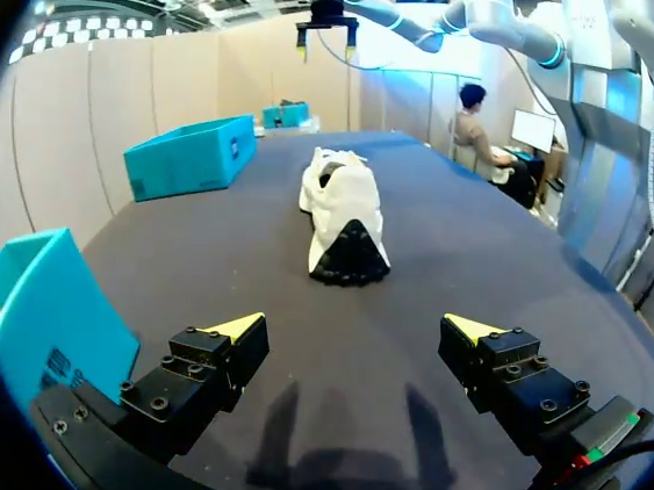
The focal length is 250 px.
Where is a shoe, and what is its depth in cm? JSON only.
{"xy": [340, 199], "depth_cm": 22.2}
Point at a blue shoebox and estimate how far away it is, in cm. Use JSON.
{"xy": [196, 158], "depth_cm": 45.0}
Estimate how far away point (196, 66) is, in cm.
177.2
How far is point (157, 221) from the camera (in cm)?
37.5
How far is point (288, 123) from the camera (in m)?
1.686
